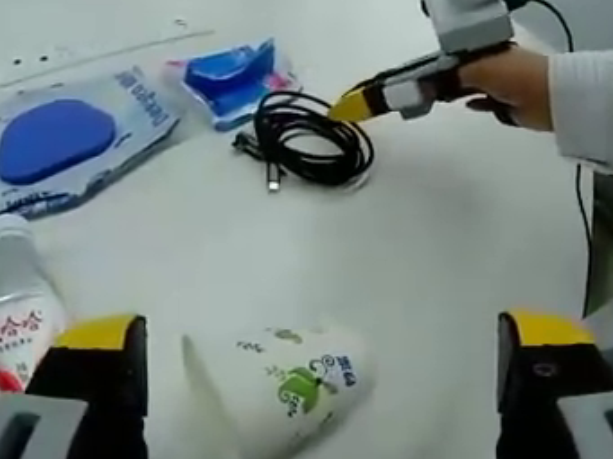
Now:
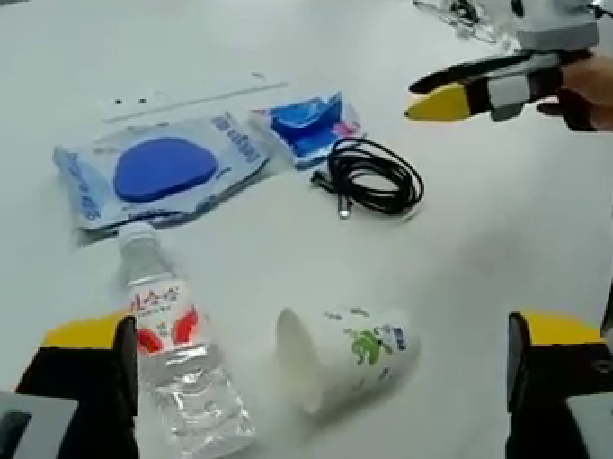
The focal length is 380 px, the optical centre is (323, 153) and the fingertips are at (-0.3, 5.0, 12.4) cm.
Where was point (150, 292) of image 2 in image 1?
[8, 318]
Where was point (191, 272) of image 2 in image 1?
[75, 275]
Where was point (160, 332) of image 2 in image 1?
[20, 374]
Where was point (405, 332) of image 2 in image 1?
[354, 361]
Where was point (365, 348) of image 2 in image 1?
[298, 392]
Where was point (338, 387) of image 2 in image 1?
[264, 450]
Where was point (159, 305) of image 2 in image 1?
[18, 336]
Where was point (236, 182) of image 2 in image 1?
[138, 151]
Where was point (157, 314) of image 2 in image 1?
[16, 348]
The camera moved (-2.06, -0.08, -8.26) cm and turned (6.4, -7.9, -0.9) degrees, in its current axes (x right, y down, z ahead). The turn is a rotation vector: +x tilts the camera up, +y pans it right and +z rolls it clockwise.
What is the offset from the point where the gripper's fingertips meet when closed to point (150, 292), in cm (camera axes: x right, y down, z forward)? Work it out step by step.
In image 1: (8, 318)
Lens distortion: too large to triangulate
Estimated depth ≈ 20.7 cm
Right of the camera ≈ -10.7 cm
Down from the camera ≈ 8.6 cm
From the fingertips = (right, down, depth) - fingertips = (-10.7, 8.6, 20.7) - (-0.3, 5.0, 12.4) = (-10.4, 3.6, 8.3) cm
Would the fingertips close on that exact spot? no
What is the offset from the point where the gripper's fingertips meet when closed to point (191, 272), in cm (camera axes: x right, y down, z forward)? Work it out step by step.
In image 1: (75, 275)
Lens distortion: too large to triangulate
Estimated depth ≈ 28.8 cm
Right of the camera ≈ -10.8 cm
Down from the camera ≈ 9.8 cm
From the fingertips = (right, down, depth) - fingertips = (-10.8, 9.8, 28.8) - (-0.3, 5.0, 12.4) = (-10.5, 4.8, 16.4) cm
Would the fingertips close on that exact spot? no
